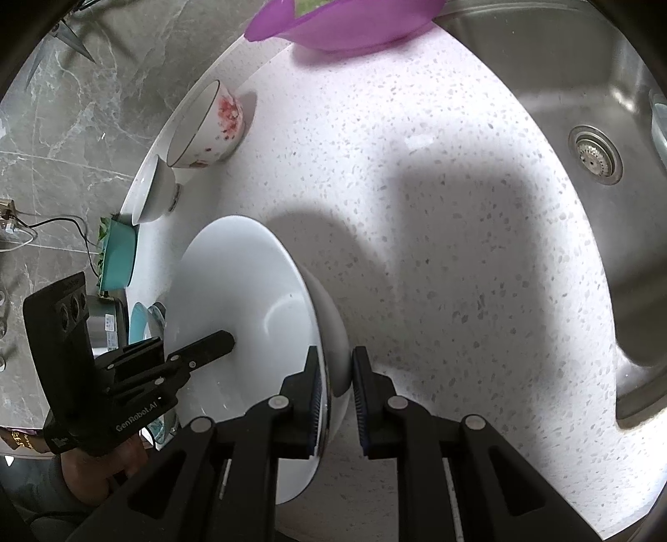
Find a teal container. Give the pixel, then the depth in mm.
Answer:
(119,254), 434 mm

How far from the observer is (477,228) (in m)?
0.109

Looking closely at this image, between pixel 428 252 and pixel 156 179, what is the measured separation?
1.151 ft

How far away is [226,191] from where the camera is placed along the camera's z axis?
0.237 meters

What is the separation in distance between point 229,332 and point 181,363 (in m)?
0.050

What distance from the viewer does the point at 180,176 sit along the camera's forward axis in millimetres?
337

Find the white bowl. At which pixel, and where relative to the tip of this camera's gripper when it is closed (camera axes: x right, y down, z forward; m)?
(237, 300), offset (-0.076, -0.027, 0.060)

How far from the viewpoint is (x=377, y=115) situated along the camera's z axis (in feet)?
0.475

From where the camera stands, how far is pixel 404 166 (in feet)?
0.436

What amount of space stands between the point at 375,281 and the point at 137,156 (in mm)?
518

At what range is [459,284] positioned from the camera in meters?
0.113

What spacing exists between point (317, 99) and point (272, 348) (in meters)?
0.209

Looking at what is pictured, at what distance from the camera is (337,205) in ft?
0.514

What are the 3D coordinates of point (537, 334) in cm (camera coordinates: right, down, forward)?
(9.4, 2.1, 8.9)

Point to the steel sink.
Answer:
(584,109)

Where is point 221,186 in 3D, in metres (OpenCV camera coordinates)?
(-0.123, -0.111, 0.245)

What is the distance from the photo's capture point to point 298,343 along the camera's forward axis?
164 mm

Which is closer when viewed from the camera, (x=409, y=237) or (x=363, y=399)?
(x=363, y=399)

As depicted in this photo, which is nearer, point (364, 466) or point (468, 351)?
point (468, 351)

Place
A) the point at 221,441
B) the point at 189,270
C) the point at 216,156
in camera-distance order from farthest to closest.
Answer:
the point at 216,156 > the point at 189,270 > the point at 221,441
